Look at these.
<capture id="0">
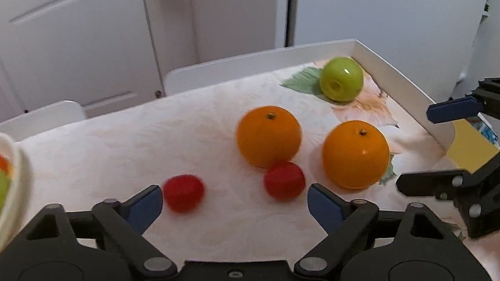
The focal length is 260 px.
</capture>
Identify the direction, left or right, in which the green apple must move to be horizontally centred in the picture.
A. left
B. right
A
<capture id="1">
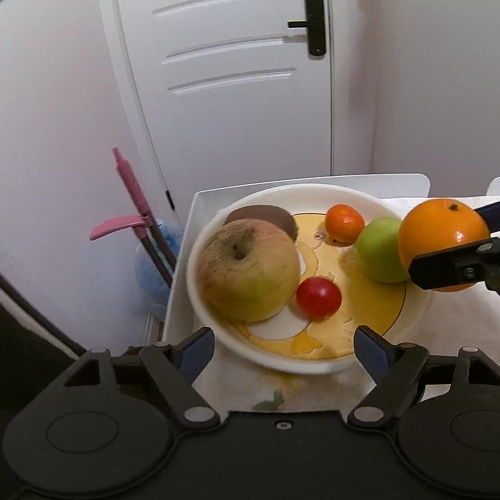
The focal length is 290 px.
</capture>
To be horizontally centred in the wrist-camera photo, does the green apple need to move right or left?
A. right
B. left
B
